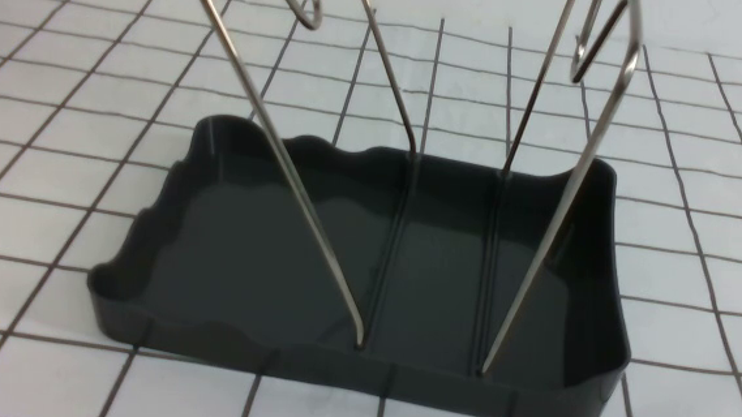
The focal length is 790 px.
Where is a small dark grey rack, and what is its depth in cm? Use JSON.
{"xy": [398, 274], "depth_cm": 38.6}
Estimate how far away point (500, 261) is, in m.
0.404
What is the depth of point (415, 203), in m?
0.427
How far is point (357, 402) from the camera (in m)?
0.327
